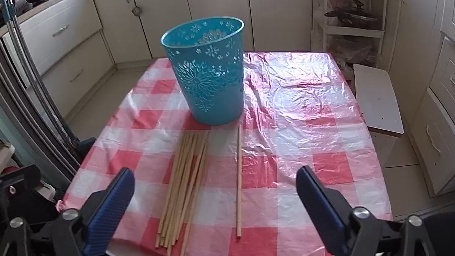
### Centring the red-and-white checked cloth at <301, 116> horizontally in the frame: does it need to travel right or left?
Left

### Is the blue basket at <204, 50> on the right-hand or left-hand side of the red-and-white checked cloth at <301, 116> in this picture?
Left

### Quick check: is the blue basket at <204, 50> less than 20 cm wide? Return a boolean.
True

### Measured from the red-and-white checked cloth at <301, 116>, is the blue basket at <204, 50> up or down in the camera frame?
Up

